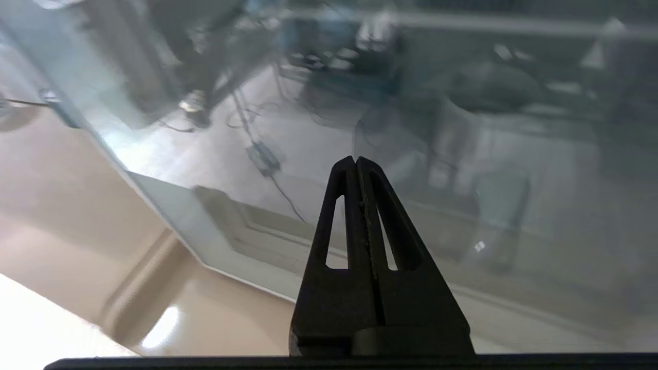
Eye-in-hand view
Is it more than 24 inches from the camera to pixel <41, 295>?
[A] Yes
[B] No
B
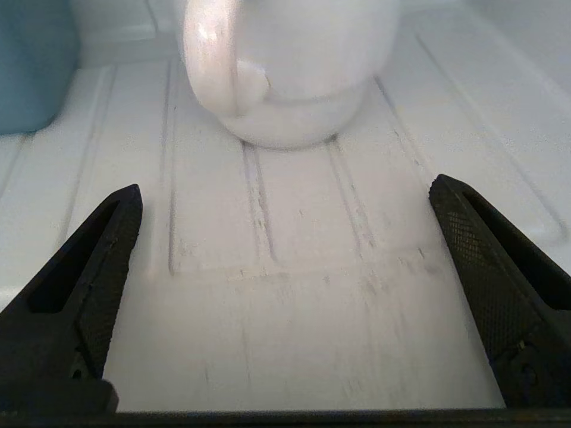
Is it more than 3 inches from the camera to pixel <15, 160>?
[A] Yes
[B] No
A
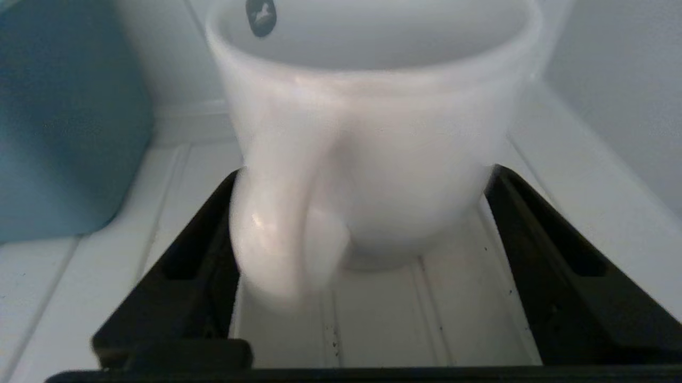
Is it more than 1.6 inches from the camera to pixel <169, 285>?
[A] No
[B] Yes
B
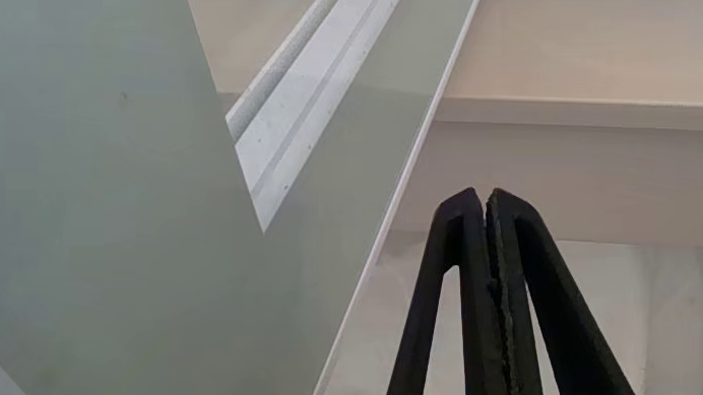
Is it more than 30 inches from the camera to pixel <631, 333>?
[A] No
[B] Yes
A
